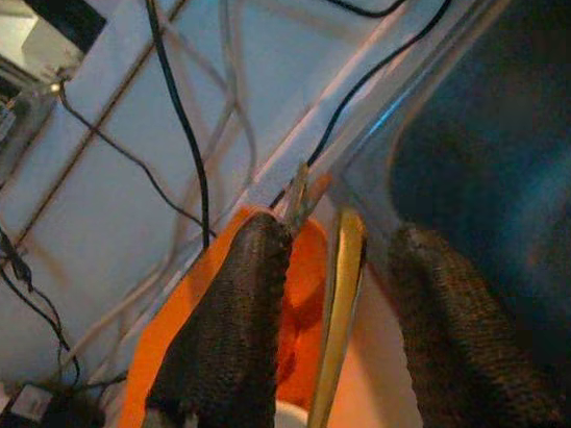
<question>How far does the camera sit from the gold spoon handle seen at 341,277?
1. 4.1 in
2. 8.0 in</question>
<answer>1. 4.1 in</answer>
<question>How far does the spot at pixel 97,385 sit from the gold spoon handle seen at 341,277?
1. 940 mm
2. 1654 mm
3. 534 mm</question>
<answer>3. 534 mm</answer>
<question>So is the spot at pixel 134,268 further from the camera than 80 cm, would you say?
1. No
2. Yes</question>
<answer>1. No</answer>
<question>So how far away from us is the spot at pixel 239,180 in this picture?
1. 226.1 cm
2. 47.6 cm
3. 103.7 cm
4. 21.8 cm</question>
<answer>2. 47.6 cm</answer>
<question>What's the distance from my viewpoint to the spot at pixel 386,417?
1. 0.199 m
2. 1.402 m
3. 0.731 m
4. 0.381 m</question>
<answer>1. 0.199 m</answer>
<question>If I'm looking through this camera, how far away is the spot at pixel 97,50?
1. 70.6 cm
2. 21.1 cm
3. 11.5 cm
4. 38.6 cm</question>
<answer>4. 38.6 cm</answer>
